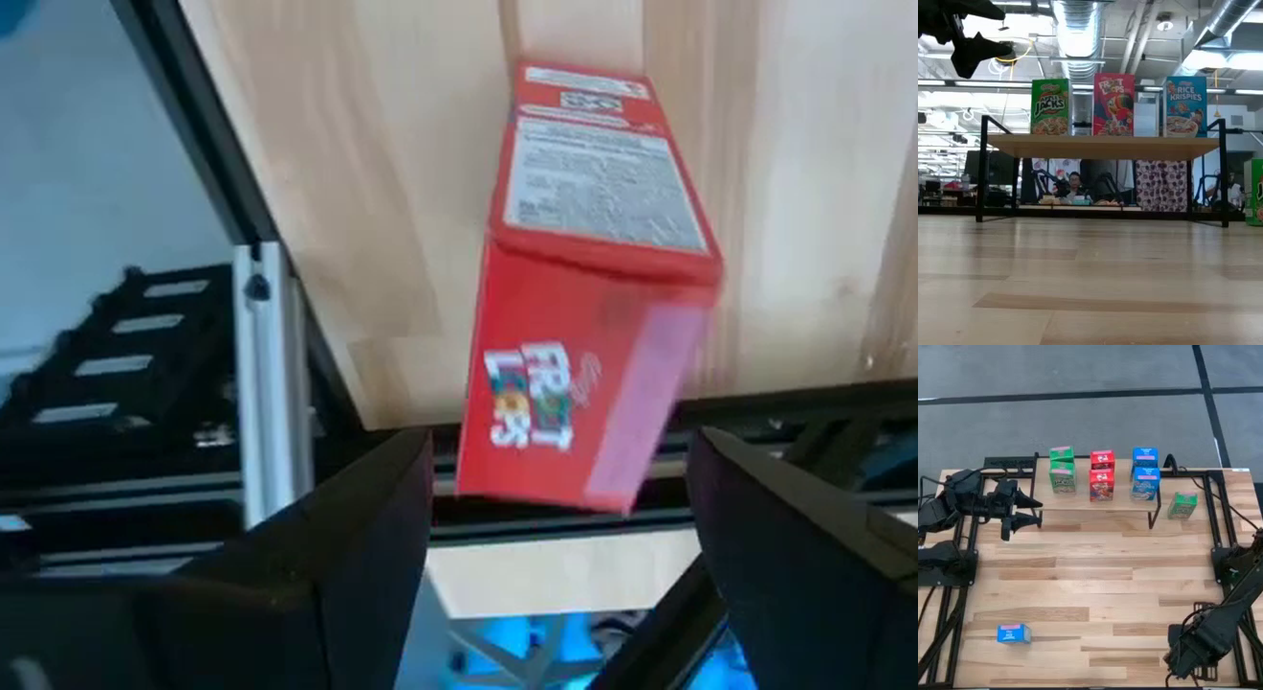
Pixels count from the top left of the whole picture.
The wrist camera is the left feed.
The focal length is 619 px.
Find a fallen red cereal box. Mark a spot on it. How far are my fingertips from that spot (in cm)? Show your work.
Where the fingertips would meet: at (563, 455), depth ≈ 10.9 cm
Fallen red cereal box: at (586, 288), depth ≈ 11.3 cm
Forward = object depth − fingertip depth = 11.3 − 10.9 = 0.4 cm
Right of the fingertips ≈ 0.5 cm
Down from the fingertips ≈ -3.0 cm
Distance = √(forward² + right² + down²) = √(0.4² + 0.5² + (-3.0)²) = 3.1 cm
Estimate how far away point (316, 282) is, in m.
0.27
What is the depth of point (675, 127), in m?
0.22
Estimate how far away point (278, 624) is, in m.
0.05
